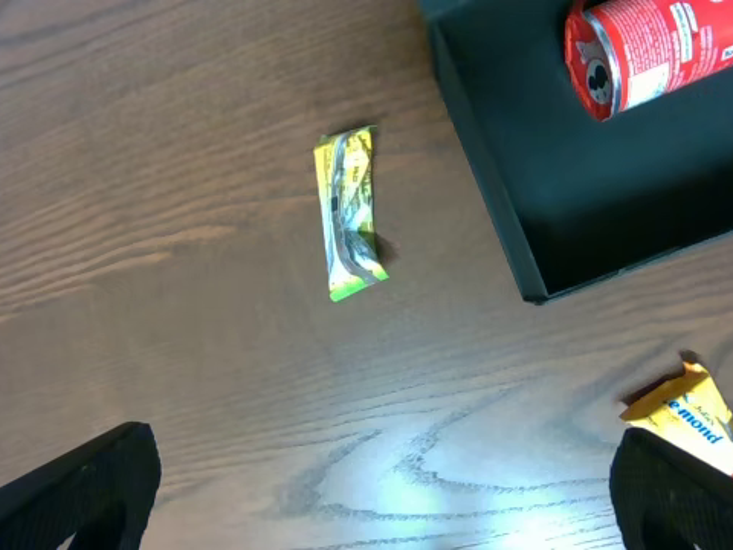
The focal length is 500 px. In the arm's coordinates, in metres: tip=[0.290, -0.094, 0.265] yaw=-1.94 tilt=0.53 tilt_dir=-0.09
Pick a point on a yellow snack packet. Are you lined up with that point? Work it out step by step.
Yellow snack packet: pixel (680, 411)
Where the gripper would land: (437, 341)
Gap right in the picture ≈ 0.155 m
Gap up in the picture ≈ -0.040 m
Picture right, in the arm's axes = (cos(yaw), sin(yaw)) = (cos(-1.94), sin(-1.94)) = (-0.361, -0.933)
Picture up, in the arm's axes = (-sin(yaw), cos(yaw)) = (0.933, -0.361)
Move = gap right × picture right + gap up × picture up = 0.155 × (-0.361, -0.933) + (-0.040) × (0.933, -0.361) = (-0.093, -0.130) m
New position = tip + move = (0.290, -0.094) + (-0.093, -0.130) = (0.197, -0.224) m
Distance to move = √((-0.093)² + (-0.130)²) = 0.160 m
Lined up (within 0.02 m)? 0.160 ≥ 0.02, so no
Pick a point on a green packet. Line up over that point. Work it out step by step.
Green packet: pixel (344, 150)
Where the gripper would land: (437, 341)
Gap right in the picture ≈ -0.064 m
Gap up in the picture ≈ 0.134 m
Picture right, in the arm's axes = (cos(yaw), sin(yaw)) = (cos(-1.94), sin(-1.94)) = (-0.361, -0.933)
Picture up, in the arm's axes = (-sin(yaw), cos(yaw)) = (0.933, -0.361)
Move = gap right × picture right + gap up × picture up = -0.064 × (-0.361, -0.933) + 0.134 × (0.933, -0.361) = (0.148, 0.011) m
New position = tip + move = (0.290, -0.094) + (0.148, 0.011) = (0.438, -0.083) m
Distance to move = √(0.148² + 0.011²) = 0.148 m
Already lined up (within 0.02 m)? 0.148 ≥ 0.02, so no
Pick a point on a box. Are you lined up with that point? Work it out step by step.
Box: pixel (613, 191)
Where the gripper would land: (437, 341)
Gap right in the picture ≈ 0.123 m
Gap up in the picture ≈ 0.107 m
Picture right, in the arm's axes = (cos(yaw), sin(yaw)) = (cos(-1.94), sin(-1.94)) = (-0.361, -0.933)
Picture up, in the arm's axes = (-sin(yaw), cos(yaw)) = (0.933, -0.361)
Move = gap right × picture right + gap up × picture up = 0.123 × (-0.361, -0.933) + 0.107 × (0.933, -0.361) = (0.055, -0.153) m
New position = tip + move = (0.290, -0.094) + (0.055, -0.153) = (0.345, -0.247) m
Distance to move = √(0.055² + (-0.153)²) = 0.163 m
Lined up (within 0.02 m)? 0.163 ≥ 0.02, so no
